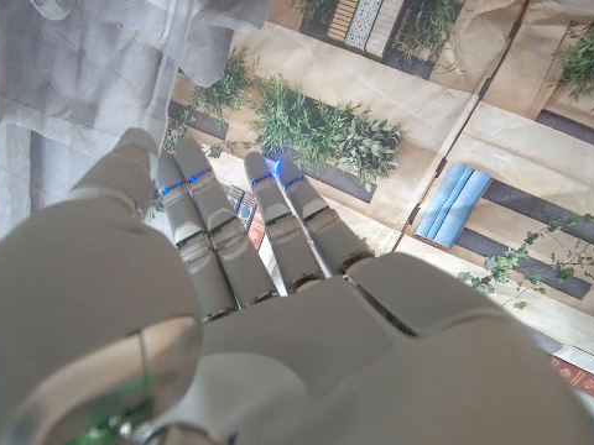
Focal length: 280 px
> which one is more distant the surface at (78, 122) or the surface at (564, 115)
the surface at (78, 122)
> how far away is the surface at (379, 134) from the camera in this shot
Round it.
48 cm
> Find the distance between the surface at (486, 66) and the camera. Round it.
43 cm
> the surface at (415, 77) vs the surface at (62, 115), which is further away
the surface at (62, 115)
